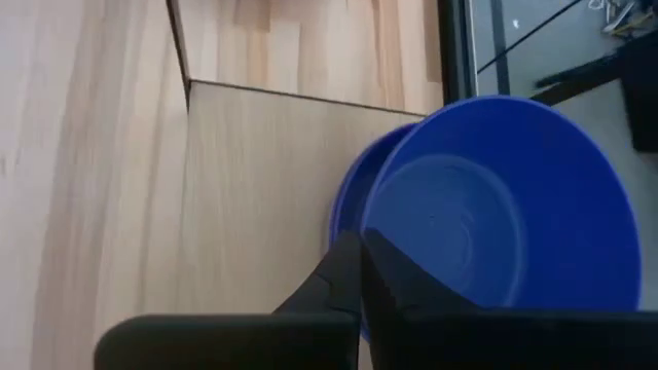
Question: Which is at less depth: the blue bowl at 494,200 or the spot at 338,54?
Answer: The blue bowl at 494,200.

Question: How far is the spot at 206,148 from where the picture was taken (cm)?
Answer: Approx. 17.2 cm.

Question: Depth estimate for the spot at 58,215, please. Give it in cm.
Answer: Approx. 18.3 cm.

